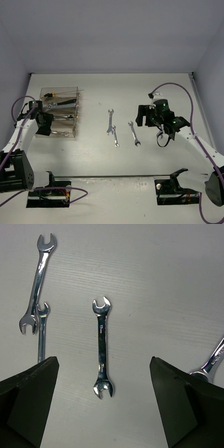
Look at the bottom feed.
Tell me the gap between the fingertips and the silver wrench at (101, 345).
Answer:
Approximately 135mm.
